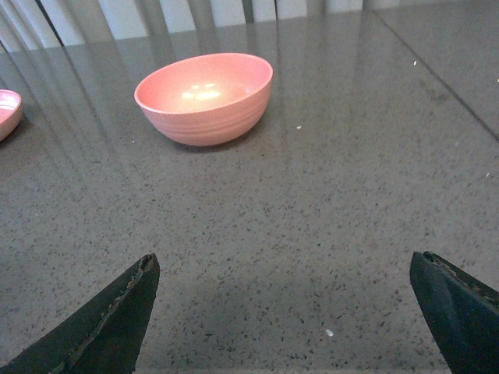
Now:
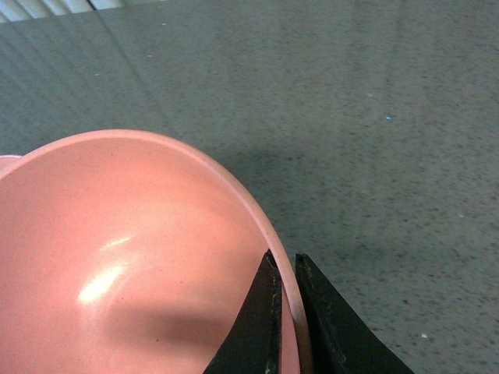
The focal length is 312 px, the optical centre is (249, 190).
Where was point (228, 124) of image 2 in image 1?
hidden
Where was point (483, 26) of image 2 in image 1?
[300, 34]
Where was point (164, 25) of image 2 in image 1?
[114, 47]
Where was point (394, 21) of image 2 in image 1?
[256, 36]
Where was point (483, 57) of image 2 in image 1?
[299, 42]
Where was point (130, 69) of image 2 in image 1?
[87, 65]
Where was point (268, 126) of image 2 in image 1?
hidden
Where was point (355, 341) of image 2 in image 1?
on the gripper
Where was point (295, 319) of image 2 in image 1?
on the gripper
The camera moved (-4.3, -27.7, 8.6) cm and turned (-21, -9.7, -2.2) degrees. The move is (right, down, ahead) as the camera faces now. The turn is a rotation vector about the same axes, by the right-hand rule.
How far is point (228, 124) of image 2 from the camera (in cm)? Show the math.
Same point in image 1: hidden, so can't triangulate
Depth ≈ 31.2 cm
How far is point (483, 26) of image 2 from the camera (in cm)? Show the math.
Same point in image 1: (300, 34)
Lens distortion: small
Without the rotation = (300, 34) rotated by (21, 9.7, 2.2) degrees = (396, -163)
Parallax in y = -163 - 26 = -189 px
Pixels from centre = -163 - 190 = -353 px
Depth = (focal length · move down - pixels from centre · move ahead) / parallax = (312 · (-27.7) - (-353) · 8.6) / (-189) = (-8642.4 - (-3035.8)) / (-189) = -5606.6 / (-189) = 29.7 cm
